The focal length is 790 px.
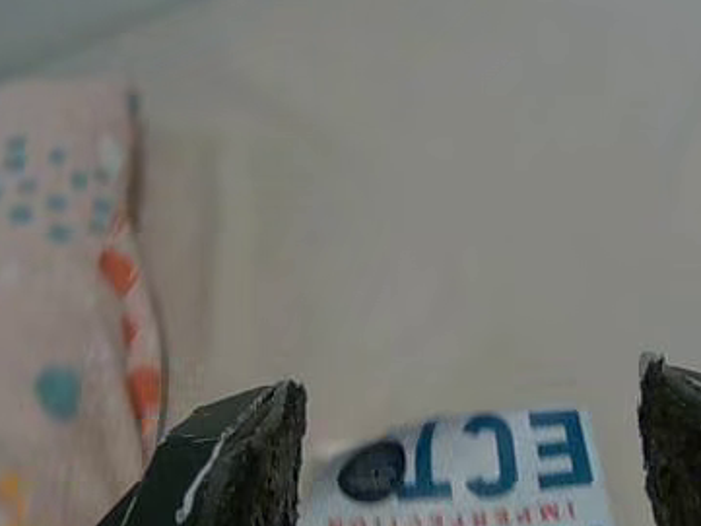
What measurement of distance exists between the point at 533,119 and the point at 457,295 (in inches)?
6.04

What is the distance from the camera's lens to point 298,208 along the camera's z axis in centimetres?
55.2

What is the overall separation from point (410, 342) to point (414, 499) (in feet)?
0.343

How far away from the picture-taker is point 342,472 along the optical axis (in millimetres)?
358

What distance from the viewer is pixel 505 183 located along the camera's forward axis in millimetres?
501

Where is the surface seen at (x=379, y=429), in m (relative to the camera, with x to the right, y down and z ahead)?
(0.015, 0.088, 0.407)

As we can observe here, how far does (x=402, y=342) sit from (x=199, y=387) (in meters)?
0.128

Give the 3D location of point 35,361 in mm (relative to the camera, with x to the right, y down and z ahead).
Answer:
(-152, 49, 386)

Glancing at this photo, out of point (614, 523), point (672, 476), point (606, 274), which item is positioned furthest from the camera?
point (606, 274)

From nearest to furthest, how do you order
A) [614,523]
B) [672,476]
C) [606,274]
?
[672,476] → [614,523] → [606,274]

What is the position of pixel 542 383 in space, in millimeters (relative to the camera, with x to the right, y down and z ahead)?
(97, 61, 392)

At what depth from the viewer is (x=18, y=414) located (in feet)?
1.177

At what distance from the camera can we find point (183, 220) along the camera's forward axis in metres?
0.587

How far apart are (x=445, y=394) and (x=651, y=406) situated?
0.307m

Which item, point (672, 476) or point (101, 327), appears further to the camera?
point (101, 327)

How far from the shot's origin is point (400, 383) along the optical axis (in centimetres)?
42.3

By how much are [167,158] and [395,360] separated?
0.310m

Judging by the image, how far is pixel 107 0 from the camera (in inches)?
34.34

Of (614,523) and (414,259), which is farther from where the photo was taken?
(414,259)

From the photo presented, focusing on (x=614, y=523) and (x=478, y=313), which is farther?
(x=478, y=313)

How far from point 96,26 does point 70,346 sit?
577mm

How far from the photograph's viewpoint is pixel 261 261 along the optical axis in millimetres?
529

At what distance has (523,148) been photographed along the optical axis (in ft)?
1.694
